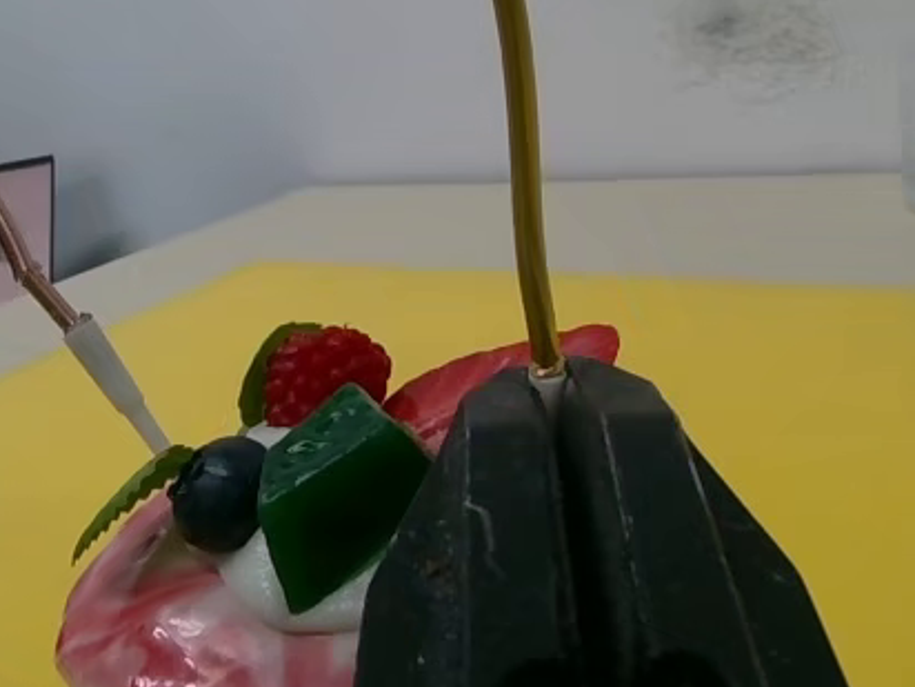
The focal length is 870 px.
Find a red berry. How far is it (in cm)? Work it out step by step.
Location: (325, 359)
Edges: (264, 383), (390, 365)
Apparent size = sqrt((390 - 264)**2 + (383 - 365)**2) = 127 px
Physical size ~ 2.0 cm
Distance from the camera = focal length * physical size / apparent size = 870 * 2.0 / 127 = 13.7 cm
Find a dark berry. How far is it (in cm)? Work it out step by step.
Location: (216, 490)
Edges: (208, 550), (221, 439)
Apparent size = sqrt((221 - 208)**2 + (550 - 439)**2) = 112 px
Physical size ~ 1.5 cm
Distance from the camera = focal length * physical size / apparent size = 870 * 1.5 / 112 = 11.7 cm
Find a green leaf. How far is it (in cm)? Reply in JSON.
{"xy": [167, 463], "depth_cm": 13.0}
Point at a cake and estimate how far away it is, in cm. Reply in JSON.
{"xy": [205, 648], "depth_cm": 11.0}
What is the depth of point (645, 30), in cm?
65.8
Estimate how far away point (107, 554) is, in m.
0.129
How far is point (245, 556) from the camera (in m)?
0.114
